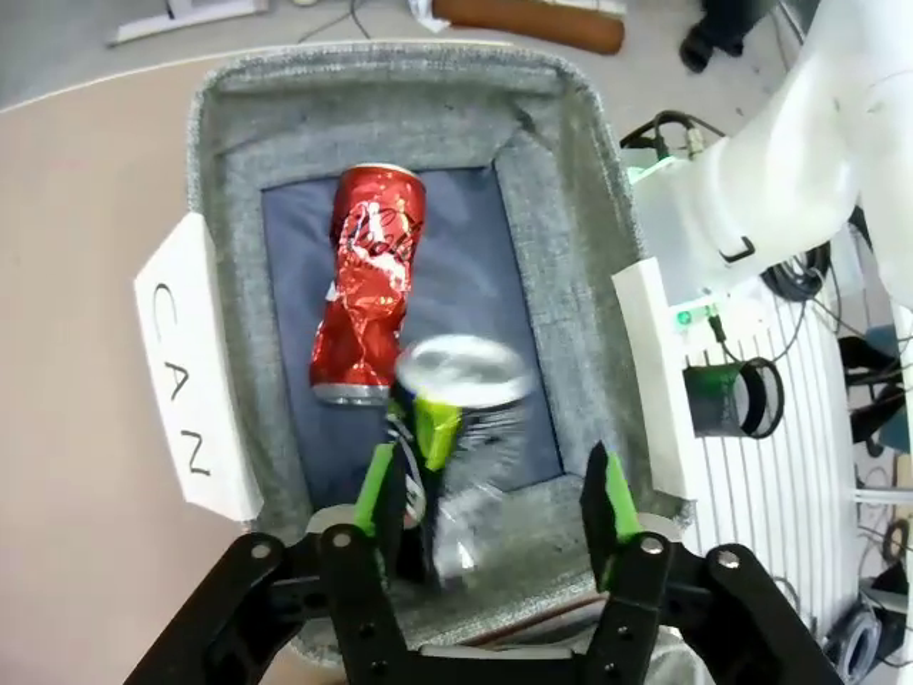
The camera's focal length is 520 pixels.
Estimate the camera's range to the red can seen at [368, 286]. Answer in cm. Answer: 26.4
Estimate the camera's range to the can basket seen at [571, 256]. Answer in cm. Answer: 32.2
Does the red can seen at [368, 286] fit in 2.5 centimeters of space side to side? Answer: No
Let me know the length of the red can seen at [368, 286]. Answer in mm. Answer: 129
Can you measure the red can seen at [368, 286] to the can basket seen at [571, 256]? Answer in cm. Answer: 13.5
